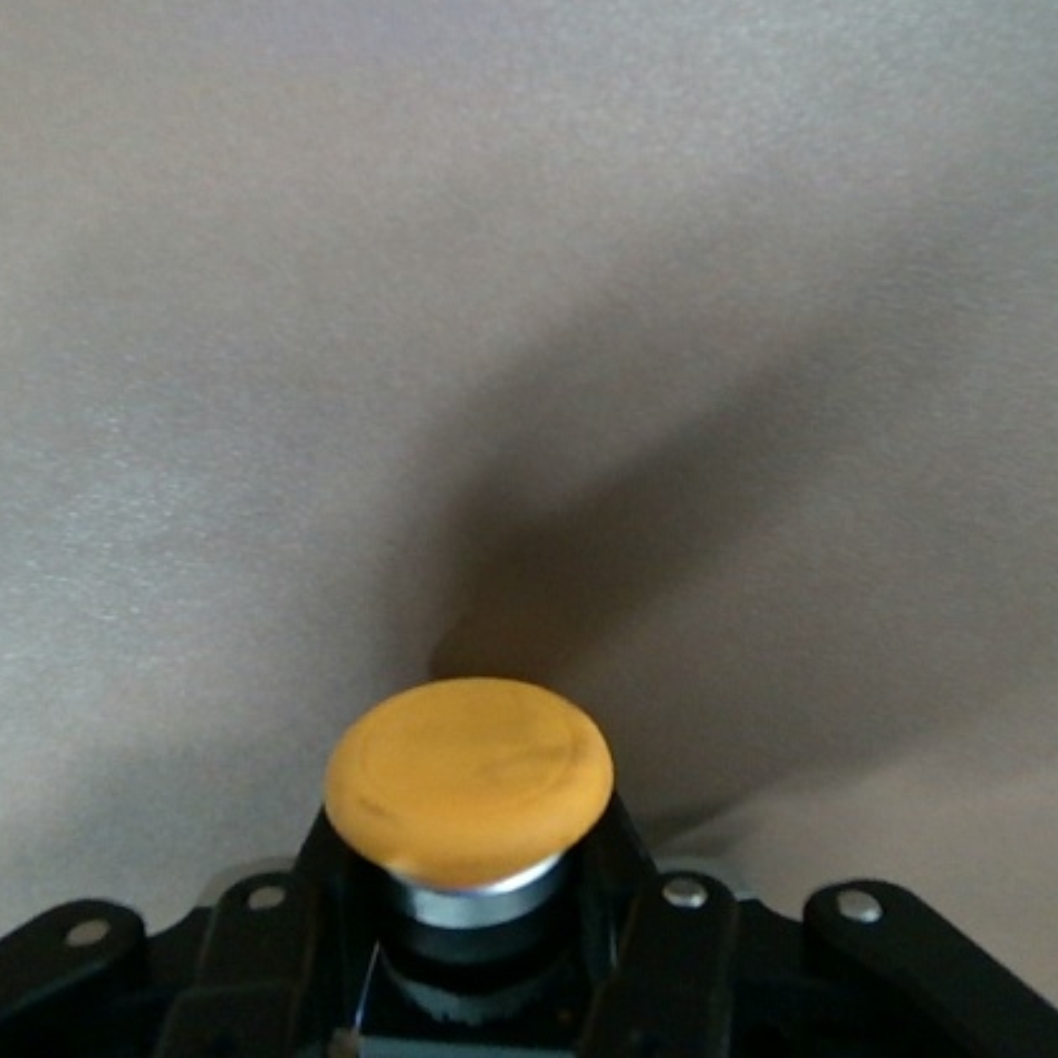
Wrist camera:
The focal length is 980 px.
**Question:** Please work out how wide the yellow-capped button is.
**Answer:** 1.4 inches

